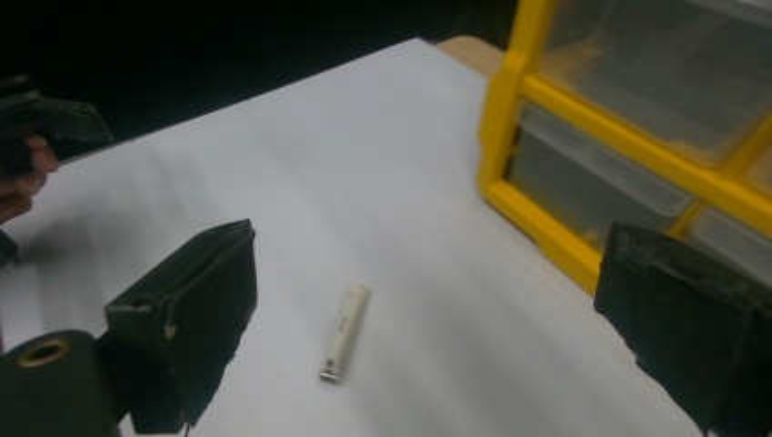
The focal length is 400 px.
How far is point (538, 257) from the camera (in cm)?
30.6
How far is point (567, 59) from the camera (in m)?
0.232
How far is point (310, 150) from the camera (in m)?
0.388
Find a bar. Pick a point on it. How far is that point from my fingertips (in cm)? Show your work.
Where the fingertips would meet: at (416, 241), depth ≈ 11.2 cm
Bar: at (343, 332), depth ≈ 25.8 cm
Forward = object depth − fingertip depth = 25.8 − 11.2 = 14.6 cm
Right of the fingertips ≈ -3.6 cm
Down from the fingertips ≈ 6.8 cm
Total distance = √(forward² + right² + down²) = √(14.6² + (-3.6)² + 6.8²) = 16.5 cm
